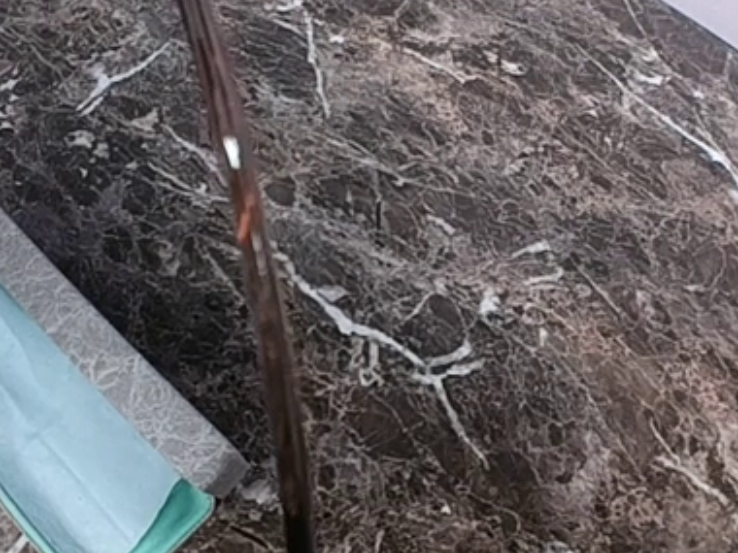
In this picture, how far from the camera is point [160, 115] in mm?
It's about 336 mm away.
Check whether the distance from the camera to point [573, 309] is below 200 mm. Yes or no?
No.
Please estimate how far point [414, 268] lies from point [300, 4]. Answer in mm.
Best guess: 193 mm.
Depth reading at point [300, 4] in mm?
392 mm.
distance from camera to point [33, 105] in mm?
327 mm, roughly.
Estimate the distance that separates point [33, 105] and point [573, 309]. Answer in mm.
roughly 307 mm
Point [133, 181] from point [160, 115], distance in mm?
About 45 mm apart.
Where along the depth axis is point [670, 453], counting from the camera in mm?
295 mm from the camera.
